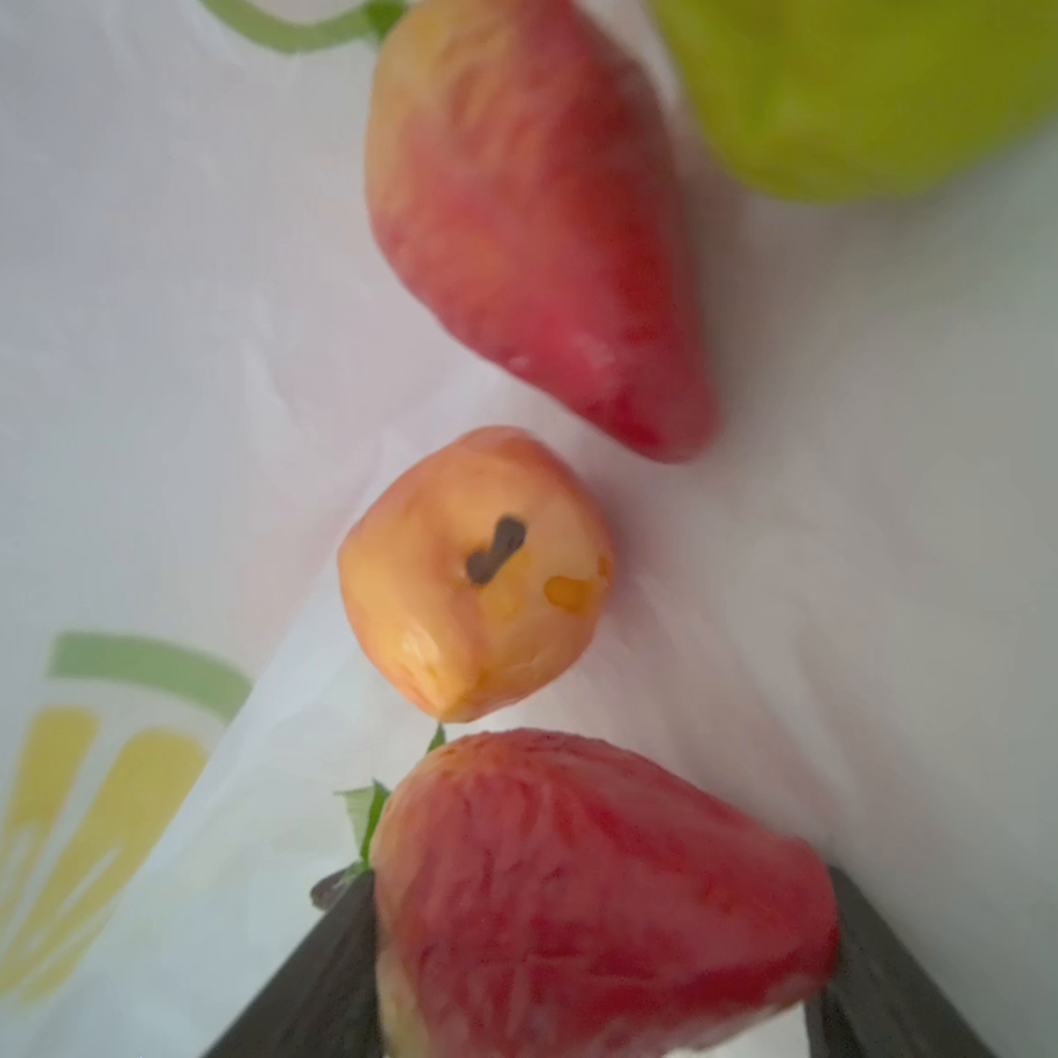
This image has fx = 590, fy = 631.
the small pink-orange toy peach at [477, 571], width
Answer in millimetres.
I'd put it at 53 mm.
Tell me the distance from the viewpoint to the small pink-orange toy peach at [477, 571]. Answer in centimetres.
The small pink-orange toy peach at [477, 571] sits about 11.2 cm away.
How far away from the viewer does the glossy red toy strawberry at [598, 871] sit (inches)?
3.1 in, roughly.
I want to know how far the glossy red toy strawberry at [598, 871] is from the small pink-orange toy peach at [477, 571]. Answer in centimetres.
My estimate is 5.3 cm.
